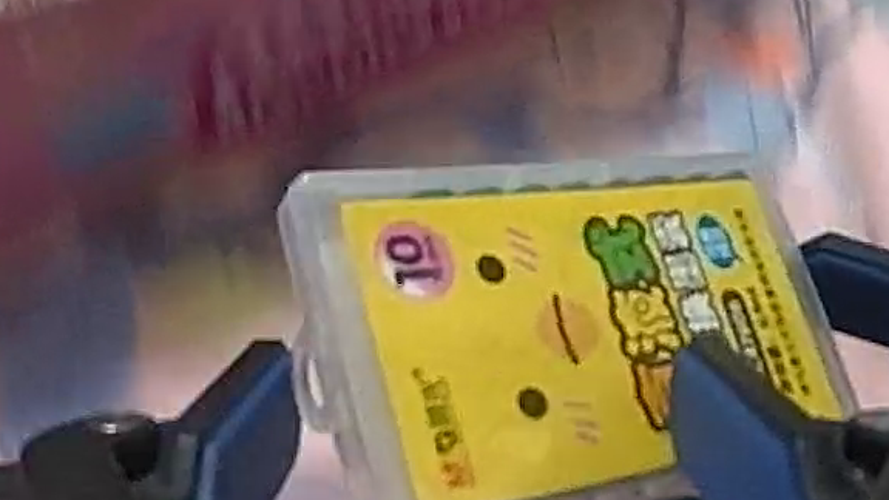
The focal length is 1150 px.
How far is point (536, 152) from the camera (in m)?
0.29
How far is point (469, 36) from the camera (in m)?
0.30
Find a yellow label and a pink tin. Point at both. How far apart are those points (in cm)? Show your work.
Yellow label: pixel (556, 351), depth ≈ 15.2 cm
Pink tin: pixel (229, 28), depth ≈ 23.0 cm
Offset across the image ≈ 8.0 cm
Depth offset = 23.0 − 15.2 = 7.8 cm
Straight-line distance = √(offset across the image² + depth offset²) = √(8.0² + 7.8²) = 11.2 cm
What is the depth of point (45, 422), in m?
0.20
